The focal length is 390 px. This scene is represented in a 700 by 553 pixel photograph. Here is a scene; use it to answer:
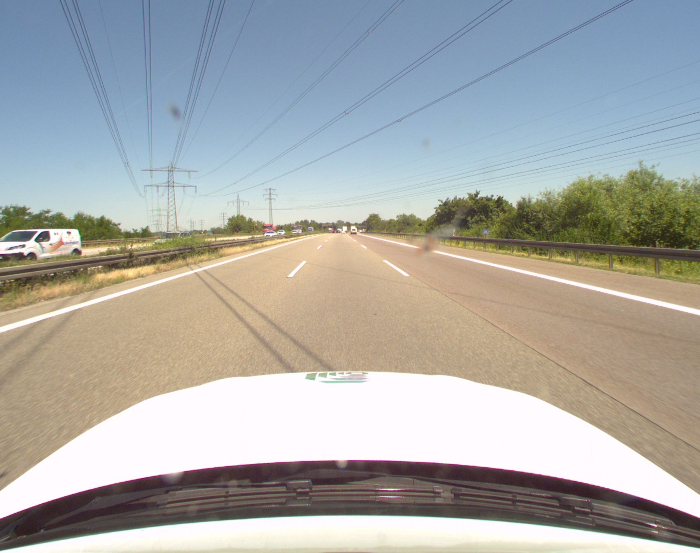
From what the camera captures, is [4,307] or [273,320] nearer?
[273,320]

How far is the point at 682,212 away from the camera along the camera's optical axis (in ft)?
64.1

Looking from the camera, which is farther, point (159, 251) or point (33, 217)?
point (33, 217)

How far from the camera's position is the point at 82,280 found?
11.1m

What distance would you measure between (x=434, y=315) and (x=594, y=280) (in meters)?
6.59

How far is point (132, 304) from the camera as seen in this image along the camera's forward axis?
823cm

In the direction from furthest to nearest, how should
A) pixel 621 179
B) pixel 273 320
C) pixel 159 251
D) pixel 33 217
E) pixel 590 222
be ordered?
pixel 33 217 → pixel 621 179 → pixel 590 222 → pixel 159 251 → pixel 273 320

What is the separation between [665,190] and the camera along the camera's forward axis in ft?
78.8

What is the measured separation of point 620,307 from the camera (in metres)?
7.46

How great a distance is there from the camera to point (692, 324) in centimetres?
619

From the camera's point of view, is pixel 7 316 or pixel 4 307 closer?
pixel 7 316

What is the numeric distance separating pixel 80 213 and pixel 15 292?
140ft

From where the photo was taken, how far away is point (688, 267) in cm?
1345

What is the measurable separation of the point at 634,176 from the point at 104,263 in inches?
1166

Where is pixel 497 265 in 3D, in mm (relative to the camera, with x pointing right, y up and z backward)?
(5751, 471, -15677)

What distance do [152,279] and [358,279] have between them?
6773 millimetres

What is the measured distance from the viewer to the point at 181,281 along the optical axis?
38.6 ft

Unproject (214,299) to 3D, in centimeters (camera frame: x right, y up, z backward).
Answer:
(-305, -49, -861)

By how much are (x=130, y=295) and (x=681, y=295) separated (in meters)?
12.4

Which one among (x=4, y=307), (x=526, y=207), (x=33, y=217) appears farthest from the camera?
(x=33, y=217)

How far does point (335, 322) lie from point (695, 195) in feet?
81.4

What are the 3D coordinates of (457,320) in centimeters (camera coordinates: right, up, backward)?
(174, -68, -657)

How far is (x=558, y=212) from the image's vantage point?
24.7m
